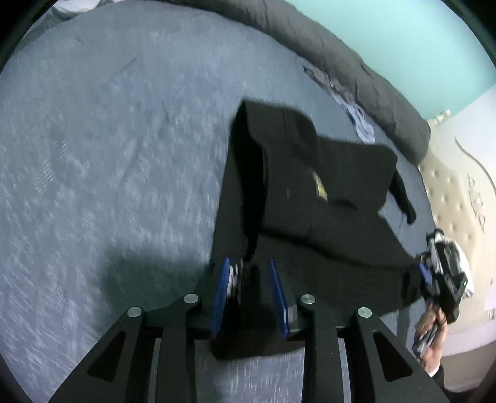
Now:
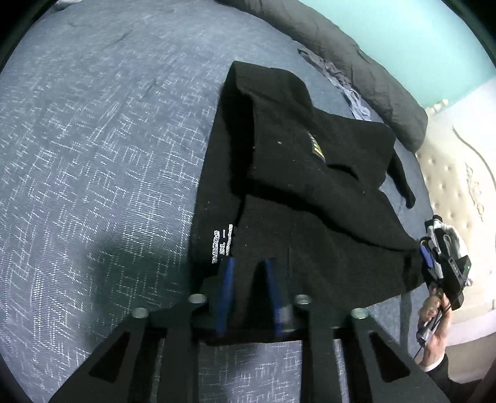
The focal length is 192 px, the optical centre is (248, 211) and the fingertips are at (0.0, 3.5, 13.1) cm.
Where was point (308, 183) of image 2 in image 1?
[311, 226]
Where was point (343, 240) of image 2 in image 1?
[342, 268]
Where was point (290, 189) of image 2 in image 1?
[296, 233]
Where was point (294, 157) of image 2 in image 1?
[300, 203]
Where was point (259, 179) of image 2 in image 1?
[269, 228]
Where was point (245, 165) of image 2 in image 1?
[255, 212]
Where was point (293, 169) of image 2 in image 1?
[298, 214]
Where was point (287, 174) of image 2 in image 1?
[293, 220]
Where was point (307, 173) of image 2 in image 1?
[311, 217]
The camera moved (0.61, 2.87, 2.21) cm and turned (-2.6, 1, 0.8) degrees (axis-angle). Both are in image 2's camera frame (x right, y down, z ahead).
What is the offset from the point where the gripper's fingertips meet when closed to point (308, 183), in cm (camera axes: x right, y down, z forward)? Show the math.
In image 1: (311, 226)
Lens distortion: small
With the camera's turn undone = (311, 226) rotated by (2.6, -1, -0.8) degrees = (307, 216)
Shift in y = 216 − 183 = 33 px
Pixels from centre = 216 − 211 = 5 px
Depth = (focal length × move down − pixels from centre × move ahead) / shift = (192 × 2.87 − 5 × 2.21) / 33 = (551.04 − 11.05) / 33 = 539.99 / 33 = 16.4 cm
Right of the camera ≈ 5.4 cm
Down from the camera ≈ -2.4 cm
From the fingertips = (right, down, depth) − fingertips = (5.4, -2.4, 16.4) − (0.0, 3.5, 13.1) = (5.4, -5.9, 3.3) cm
Is that point where the fingertips would close? no
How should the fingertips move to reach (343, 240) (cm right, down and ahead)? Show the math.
In image 1: (342, 268)
Lens distortion: too large to triangulate
Depth ≈ 20.8 cm
Right of the camera ≈ 11.4 cm
Down from the camera ≈ 3.4 cm
From the fingertips = (right, down, depth) − fingertips = (11.4, 3.4, 20.8) − (0.0, 3.5, 13.1) = (11.4, -0.1, 7.7) cm
Is that point where the fingertips would close? no
